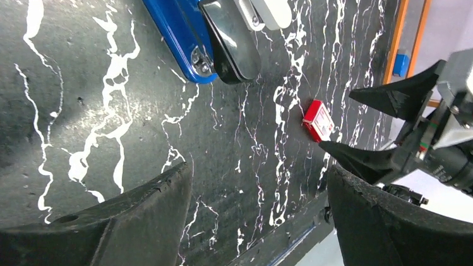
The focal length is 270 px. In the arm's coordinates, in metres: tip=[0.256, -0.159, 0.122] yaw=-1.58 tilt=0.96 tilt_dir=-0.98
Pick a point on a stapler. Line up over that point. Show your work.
Stapler: at (207, 12)
Going straight down, the gripper lands at: (152, 123)
Error right in the picture ≈ 0.018 m
Error up in the picture ≈ 0.078 m
Picture right, in the arm's axes = (cos(yaw), sin(yaw)) = (cos(-1.58), sin(-1.58)) = (-0.009, -1.000)
Picture up, in the arm's axes = (-sin(yaw), cos(yaw)) = (1.000, -0.009)
Move = error right × picture right + error up × picture up = 0.018 × (-0.009, -1.000) + 0.078 × (1.000, -0.009) = (0.078, -0.019) m
Goal = tip + move = (0.256, -0.159) + (0.078, -0.019) = (0.334, -0.178) m
Distance to move = √(0.078² + (-0.019)²) = 0.080 m
Lined up already (within 0.02 m)? 0.080 ≥ 0.02, so no
